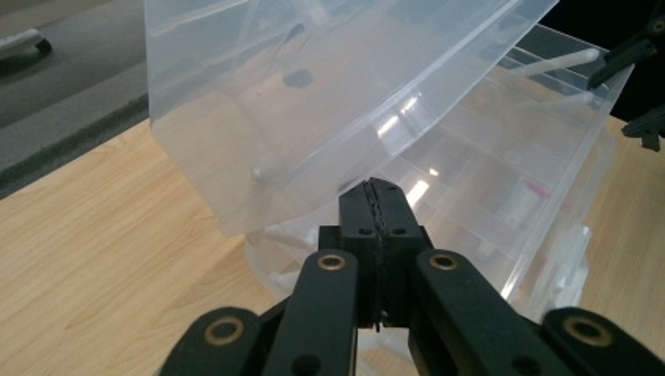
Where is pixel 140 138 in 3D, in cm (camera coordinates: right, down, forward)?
(-24.1, -6.2, 42.5)

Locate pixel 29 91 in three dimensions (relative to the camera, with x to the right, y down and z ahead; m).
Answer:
(-1.072, -0.342, 1.193)

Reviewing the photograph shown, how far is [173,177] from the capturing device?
0.39m

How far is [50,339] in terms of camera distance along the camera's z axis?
0.29m

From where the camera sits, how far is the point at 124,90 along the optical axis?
1248 mm

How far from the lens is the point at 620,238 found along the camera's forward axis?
1.207 ft

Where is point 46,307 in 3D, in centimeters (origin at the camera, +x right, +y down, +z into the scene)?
(-25.5, 10.7, 30.1)

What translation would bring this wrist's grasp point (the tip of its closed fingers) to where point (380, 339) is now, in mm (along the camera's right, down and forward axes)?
(33, 126, 188)

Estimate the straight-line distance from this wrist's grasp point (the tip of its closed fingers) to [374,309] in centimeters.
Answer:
3.7

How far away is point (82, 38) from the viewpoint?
1.41m

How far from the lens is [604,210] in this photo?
0.39 m

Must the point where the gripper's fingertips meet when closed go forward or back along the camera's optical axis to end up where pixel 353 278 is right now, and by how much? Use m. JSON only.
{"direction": "back", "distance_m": 0.046}

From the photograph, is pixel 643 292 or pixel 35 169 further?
pixel 35 169

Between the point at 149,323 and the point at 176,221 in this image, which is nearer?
the point at 149,323

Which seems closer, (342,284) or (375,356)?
(342,284)

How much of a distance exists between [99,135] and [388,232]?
4.329 feet

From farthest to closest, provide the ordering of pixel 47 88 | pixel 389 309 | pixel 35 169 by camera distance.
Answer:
pixel 47 88 → pixel 35 169 → pixel 389 309

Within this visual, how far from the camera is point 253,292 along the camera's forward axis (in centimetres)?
32.0

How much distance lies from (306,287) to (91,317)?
32.7cm

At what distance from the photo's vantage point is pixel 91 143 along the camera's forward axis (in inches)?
43.42

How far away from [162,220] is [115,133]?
3.180 feet

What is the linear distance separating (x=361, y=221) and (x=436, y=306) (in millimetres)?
32

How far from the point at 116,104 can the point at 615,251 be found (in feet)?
4.63

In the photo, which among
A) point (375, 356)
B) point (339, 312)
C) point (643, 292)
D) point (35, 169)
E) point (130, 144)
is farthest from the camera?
point (35, 169)

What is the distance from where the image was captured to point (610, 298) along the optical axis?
0.33 metres

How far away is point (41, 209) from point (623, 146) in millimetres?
712

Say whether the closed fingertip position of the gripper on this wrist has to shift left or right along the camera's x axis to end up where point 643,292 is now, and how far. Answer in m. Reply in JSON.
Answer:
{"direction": "right", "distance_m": 0.295}
